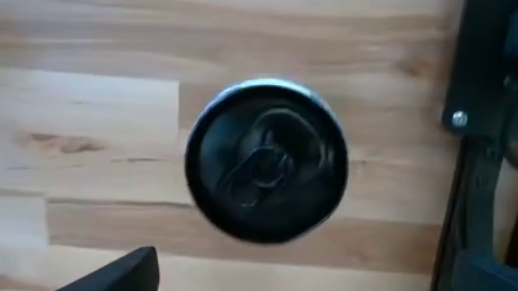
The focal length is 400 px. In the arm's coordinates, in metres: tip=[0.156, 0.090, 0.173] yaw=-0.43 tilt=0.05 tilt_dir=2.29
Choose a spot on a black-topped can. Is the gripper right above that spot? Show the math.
Black-topped can: pixel (264, 162)
Going straight down, the gripper lands at: (313, 223)
Offset right in the image: about -0.017 m
Offset up in the image: about 0.022 m
Image right, in the arm's axes = (cos(yaw), sin(yaw)) = (cos(-0.43), sin(-0.43)) = (0.909, -0.417)
Image up, in the arm's axes = (-sin(yaw), cos(yaw)) = (0.417, 0.909)
Move = offset right * image right + offset up * image up = -0.017 * (0.909, -0.417) + 0.022 * (0.417, 0.909) = (-0.006, 0.027) m
Target = tip + move = (0.156, 0.090) + (-0.006, 0.027) = (0.150, 0.117) m
Length of the move = sqrt((-0.006)^2 + 0.027^2) = 0.028 m
Lined up (within 0.02 m)? 0.028 >= 0.02, so no
